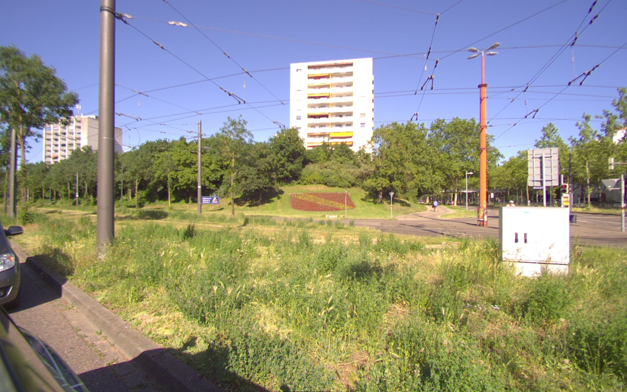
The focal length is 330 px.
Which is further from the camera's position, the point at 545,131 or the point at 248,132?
the point at 545,131

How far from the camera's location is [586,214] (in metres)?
41.5

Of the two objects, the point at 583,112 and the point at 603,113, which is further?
the point at 583,112

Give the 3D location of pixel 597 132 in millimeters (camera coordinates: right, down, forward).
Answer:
(39249, -8247, 44236)

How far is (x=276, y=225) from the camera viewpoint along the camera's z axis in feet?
61.6

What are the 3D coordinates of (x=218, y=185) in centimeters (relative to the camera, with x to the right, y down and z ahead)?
(-1744, -187, 6281)

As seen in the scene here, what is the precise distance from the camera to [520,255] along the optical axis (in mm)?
6482

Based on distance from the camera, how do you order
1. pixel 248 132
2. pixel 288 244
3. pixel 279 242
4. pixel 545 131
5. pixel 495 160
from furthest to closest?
pixel 495 160 > pixel 545 131 > pixel 248 132 > pixel 279 242 > pixel 288 244

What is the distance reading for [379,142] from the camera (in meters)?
50.8

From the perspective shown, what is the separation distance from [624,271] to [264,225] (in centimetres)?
1569

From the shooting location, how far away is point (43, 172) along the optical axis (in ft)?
234

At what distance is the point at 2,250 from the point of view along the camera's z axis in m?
4.45

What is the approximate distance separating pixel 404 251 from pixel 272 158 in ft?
121

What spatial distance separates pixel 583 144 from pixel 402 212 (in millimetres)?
25189

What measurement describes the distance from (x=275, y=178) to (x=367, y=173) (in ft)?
50.0

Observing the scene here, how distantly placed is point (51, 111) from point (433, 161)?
67590mm

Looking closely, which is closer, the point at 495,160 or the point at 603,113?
the point at 603,113

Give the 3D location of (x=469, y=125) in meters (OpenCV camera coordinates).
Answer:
(33.47, -14.06, 68.00)

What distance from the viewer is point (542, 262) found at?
6.38 m

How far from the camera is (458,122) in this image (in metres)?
70.1

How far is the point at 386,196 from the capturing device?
52.7m

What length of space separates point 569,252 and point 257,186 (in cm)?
3883

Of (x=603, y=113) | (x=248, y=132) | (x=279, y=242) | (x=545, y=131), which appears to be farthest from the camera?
(x=545, y=131)
